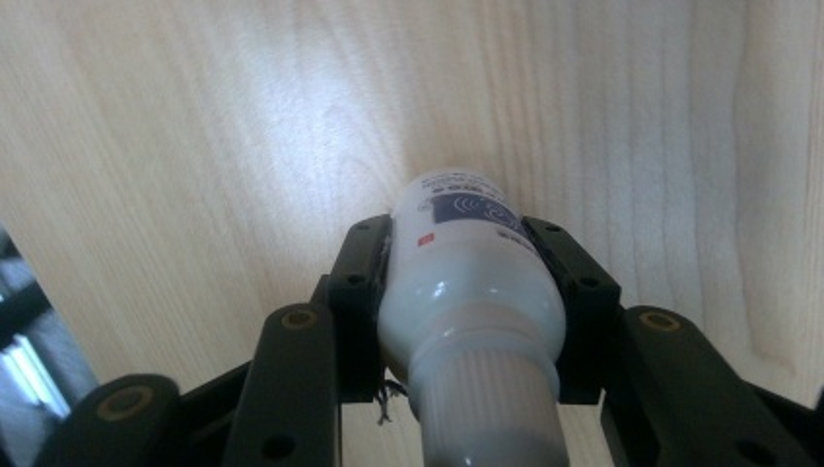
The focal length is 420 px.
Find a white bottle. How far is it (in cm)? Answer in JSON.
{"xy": [471, 320], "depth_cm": 6.6}
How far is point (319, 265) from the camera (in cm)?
14.3
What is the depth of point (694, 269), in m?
0.135
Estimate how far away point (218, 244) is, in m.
0.142
